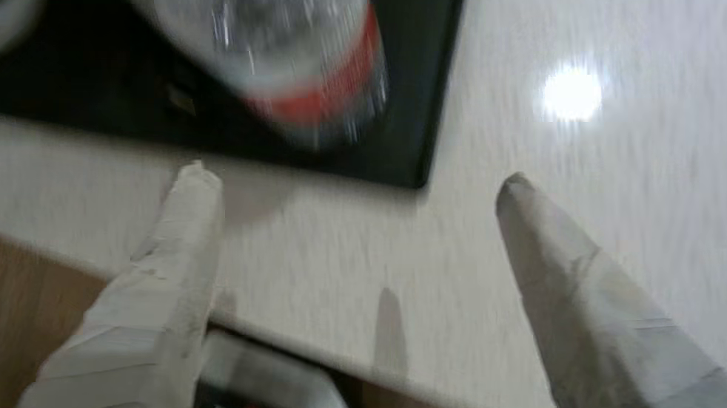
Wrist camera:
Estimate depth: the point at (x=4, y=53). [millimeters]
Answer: 275 millimeters
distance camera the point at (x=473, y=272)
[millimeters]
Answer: 229 millimeters
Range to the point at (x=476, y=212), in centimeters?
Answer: 23.2 centimeters
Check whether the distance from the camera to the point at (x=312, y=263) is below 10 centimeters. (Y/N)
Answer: N
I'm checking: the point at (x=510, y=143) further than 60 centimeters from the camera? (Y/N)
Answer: N
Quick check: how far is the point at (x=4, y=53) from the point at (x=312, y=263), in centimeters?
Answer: 23.3 centimeters
